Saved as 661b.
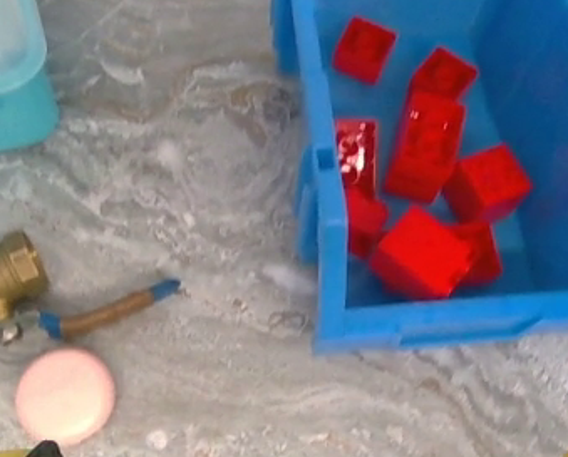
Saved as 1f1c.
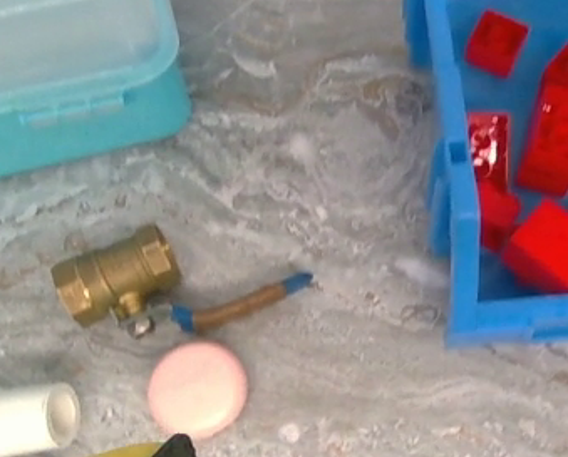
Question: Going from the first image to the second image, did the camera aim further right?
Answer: no

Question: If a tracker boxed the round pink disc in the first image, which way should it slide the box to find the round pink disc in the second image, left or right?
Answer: right

